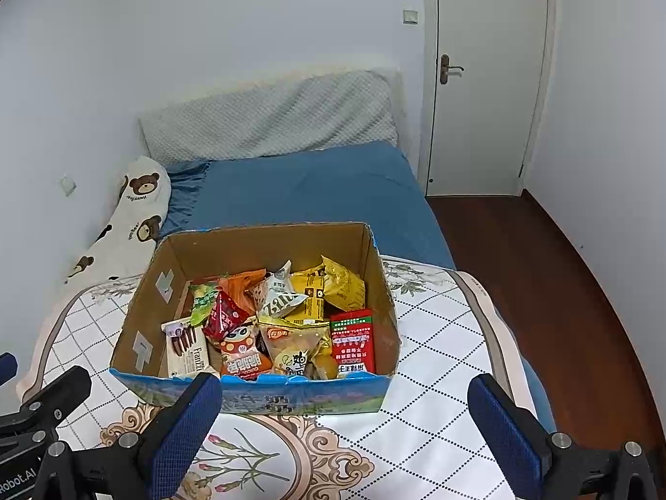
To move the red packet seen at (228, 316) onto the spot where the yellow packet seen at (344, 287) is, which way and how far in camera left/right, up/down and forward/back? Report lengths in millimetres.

right by 158 mm; up by 39 mm; forward by 33 mm

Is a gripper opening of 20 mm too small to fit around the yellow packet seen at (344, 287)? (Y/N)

Y

